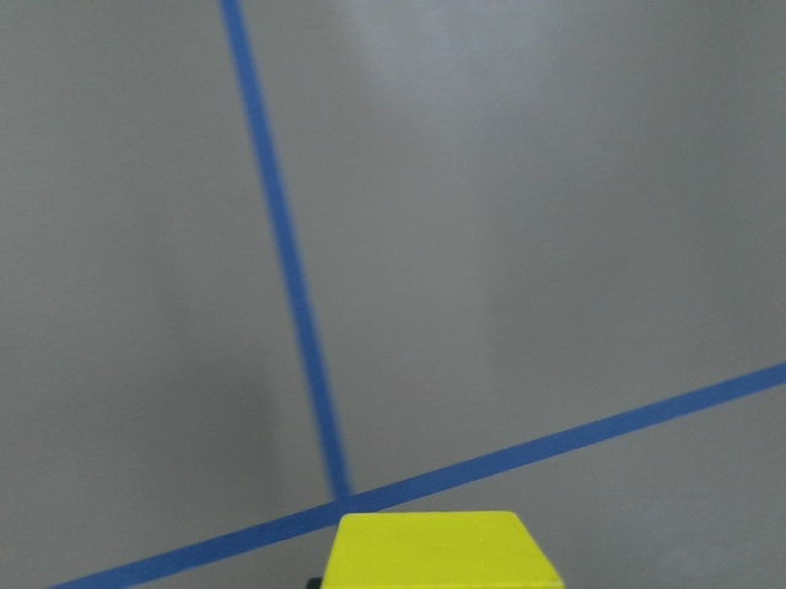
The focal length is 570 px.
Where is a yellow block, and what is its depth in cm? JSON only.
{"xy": [451, 549], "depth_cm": 14.2}
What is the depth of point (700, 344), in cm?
29.1
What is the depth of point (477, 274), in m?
0.286
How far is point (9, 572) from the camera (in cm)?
24.9
